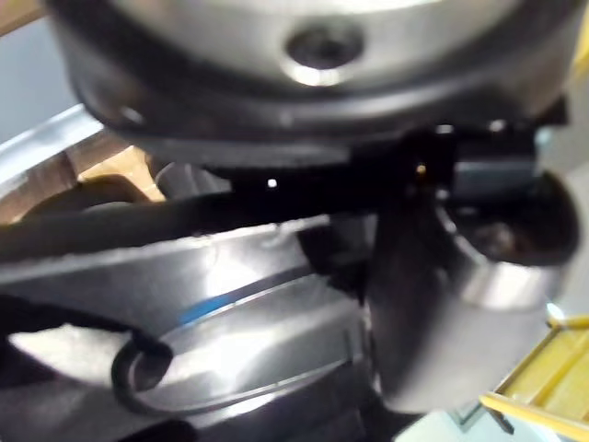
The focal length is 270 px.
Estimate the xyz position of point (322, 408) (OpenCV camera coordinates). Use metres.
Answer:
(0.006, 0.071, 0.113)

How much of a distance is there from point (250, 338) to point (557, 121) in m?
0.091

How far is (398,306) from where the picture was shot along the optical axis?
0.062m

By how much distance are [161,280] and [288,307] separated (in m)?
0.036

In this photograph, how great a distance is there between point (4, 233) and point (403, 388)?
0.332 ft

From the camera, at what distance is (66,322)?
68mm

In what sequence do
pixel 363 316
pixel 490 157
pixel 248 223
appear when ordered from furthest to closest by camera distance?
1. pixel 363 316
2. pixel 248 223
3. pixel 490 157

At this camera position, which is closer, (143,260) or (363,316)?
(143,260)

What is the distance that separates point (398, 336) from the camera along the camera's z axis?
65mm

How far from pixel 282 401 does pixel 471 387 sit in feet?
0.227

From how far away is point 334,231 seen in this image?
72 millimetres

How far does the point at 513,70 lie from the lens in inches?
1.75

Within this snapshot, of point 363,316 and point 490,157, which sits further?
point 363,316

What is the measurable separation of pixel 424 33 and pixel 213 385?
0.340 feet

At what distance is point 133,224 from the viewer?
64mm

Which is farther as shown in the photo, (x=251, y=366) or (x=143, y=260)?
(x=251, y=366)

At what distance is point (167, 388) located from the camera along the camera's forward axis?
0.085m

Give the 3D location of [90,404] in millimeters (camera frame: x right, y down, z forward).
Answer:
(-65, 51, 82)

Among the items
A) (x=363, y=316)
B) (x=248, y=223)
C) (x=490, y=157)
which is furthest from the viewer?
(x=363, y=316)

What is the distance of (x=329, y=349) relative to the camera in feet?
0.324

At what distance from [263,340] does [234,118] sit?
2.62 inches

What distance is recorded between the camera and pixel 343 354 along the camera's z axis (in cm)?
10.2

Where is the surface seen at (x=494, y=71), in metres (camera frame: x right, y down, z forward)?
(0.030, -0.026, 0.044)
